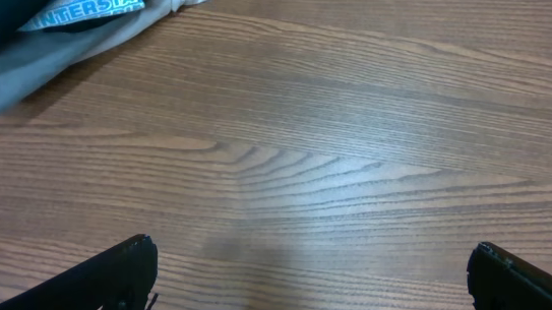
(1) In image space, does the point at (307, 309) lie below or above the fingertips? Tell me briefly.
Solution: In the image, the point at (307, 309) is below the fingertips.
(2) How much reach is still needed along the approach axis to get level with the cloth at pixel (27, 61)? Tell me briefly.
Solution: 23.2 cm or so.
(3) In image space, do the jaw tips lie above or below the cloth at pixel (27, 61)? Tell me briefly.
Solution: In the image, the jaw tips are below the cloth at pixel (27, 61).
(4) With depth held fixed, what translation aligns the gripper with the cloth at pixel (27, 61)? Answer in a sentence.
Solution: Go 26.7 cm to the left and 0.2 cm up.
